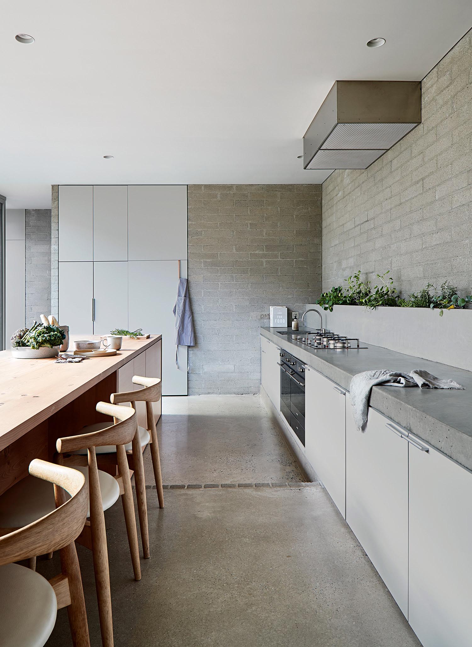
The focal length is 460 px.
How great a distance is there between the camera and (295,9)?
7.93ft

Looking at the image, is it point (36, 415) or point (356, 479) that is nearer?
point (36, 415)

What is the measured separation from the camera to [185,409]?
5.26 meters

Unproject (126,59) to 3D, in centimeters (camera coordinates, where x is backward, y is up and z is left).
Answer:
(-292, 167, 69)

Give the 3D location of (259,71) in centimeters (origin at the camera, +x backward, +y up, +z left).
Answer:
(-308, 167, -15)

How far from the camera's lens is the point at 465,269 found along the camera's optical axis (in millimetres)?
2596

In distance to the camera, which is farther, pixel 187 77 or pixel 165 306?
pixel 165 306

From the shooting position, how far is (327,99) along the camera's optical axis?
343 centimetres

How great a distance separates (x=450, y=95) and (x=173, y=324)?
4142 millimetres

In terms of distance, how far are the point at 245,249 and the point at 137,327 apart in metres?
1.74

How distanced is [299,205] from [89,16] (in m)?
3.93

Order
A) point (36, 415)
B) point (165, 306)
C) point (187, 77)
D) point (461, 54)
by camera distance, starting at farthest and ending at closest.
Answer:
point (165, 306) → point (187, 77) → point (461, 54) → point (36, 415)

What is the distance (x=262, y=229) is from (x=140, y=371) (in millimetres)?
3102

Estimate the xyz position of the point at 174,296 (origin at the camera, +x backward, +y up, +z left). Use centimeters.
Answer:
(-605, 35, 81)

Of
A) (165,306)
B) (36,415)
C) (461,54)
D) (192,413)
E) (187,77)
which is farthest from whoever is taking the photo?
(165,306)

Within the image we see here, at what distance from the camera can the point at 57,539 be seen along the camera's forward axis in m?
0.92

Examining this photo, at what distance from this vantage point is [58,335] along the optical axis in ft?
9.76

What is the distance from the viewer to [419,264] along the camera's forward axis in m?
3.17

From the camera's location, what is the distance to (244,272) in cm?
605

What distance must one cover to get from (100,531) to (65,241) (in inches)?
202

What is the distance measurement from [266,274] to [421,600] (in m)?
4.91

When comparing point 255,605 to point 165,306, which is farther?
point 165,306

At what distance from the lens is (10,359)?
9.37ft
